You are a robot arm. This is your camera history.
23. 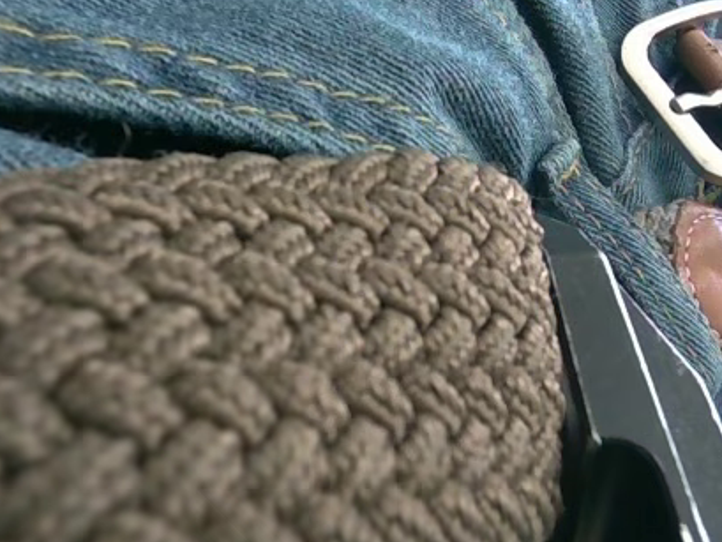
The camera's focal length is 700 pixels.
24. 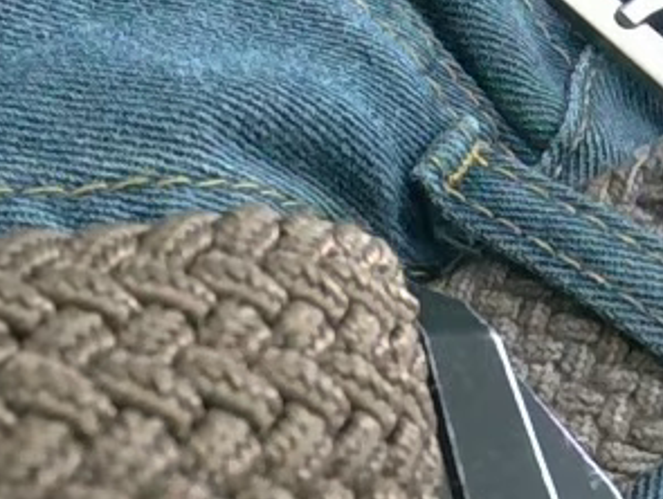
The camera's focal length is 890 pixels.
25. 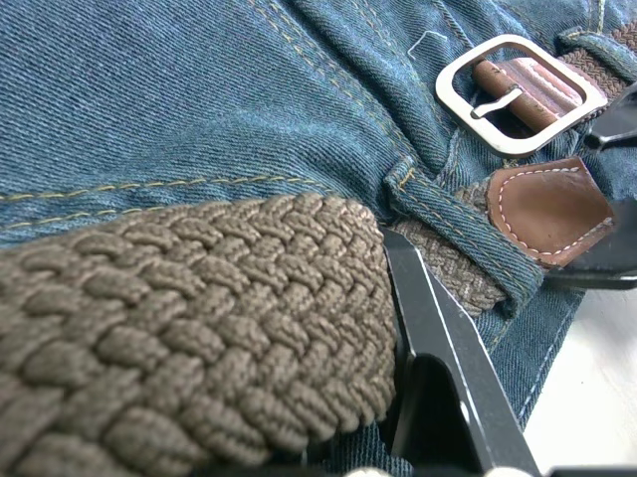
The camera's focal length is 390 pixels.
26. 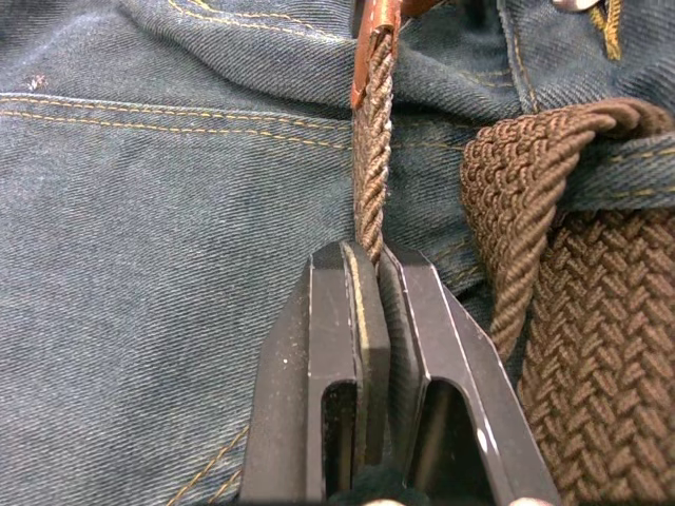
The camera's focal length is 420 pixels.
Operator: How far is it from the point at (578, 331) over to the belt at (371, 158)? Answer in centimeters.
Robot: Straight line: 5.1 centimetres.
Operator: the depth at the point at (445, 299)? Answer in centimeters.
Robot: Somewhere near 6.8 centimetres.
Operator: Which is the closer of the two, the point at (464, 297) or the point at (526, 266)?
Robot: The nearer one is the point at (526, 266).
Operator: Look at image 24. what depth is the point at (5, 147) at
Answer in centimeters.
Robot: Close to 7.9 centimetres.
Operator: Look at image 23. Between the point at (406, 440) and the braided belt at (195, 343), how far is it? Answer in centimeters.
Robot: My estimate is 1.7 centimetres.
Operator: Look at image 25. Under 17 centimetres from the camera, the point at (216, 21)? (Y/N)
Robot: Y
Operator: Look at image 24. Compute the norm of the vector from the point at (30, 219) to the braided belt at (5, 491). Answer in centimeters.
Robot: They're about 3.6 centimetres apart.
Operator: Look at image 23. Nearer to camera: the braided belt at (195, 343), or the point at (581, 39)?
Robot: The braided belt at (195, 343) sits closer.
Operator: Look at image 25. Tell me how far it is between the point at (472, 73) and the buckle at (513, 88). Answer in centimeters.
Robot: Somewhere around 1.5 centimetres.
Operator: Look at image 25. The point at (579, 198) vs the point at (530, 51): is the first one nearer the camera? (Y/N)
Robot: Y
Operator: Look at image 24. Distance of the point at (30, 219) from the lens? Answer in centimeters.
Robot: I'd say 7.7 centimetres.
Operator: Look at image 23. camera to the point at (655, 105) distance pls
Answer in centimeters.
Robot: Maybe 12.8 centimetres.
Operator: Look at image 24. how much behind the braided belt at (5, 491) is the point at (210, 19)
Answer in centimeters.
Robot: It's 5.4 centimetres deeper.
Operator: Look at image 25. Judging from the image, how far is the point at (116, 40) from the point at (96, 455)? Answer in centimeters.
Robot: Just about 9.1 centimetres.
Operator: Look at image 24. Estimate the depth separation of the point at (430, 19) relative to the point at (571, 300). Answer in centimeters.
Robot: I'd say 2.6 centimetres.
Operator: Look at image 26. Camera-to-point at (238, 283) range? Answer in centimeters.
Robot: Estimated at 9.9 centimetres.
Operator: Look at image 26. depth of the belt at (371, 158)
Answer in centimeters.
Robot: I'd estimate 8.1 centimetres.
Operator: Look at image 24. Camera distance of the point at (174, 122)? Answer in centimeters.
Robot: That's 8.3 centimetres.
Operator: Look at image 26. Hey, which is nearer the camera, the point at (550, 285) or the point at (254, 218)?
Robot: Closer: the point at (550, 285)
